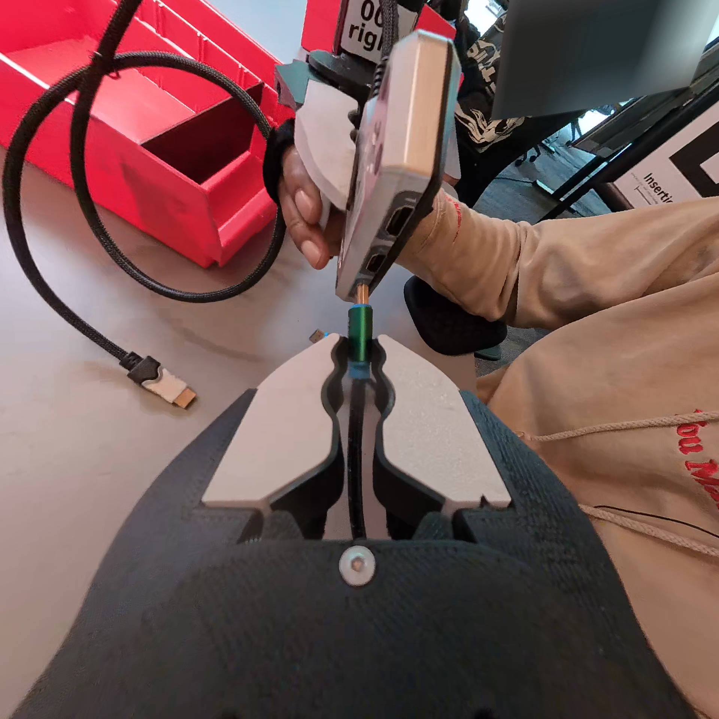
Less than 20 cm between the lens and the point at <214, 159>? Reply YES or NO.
NO
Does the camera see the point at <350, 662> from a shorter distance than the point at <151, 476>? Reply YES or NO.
YES
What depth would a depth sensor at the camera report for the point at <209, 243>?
25.7 cm.
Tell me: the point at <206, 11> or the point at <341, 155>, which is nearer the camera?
Looks like the point at <341, 155>.
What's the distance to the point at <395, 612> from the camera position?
Around 4.5 cm.
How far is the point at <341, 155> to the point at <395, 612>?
It's about 14.3 cm.
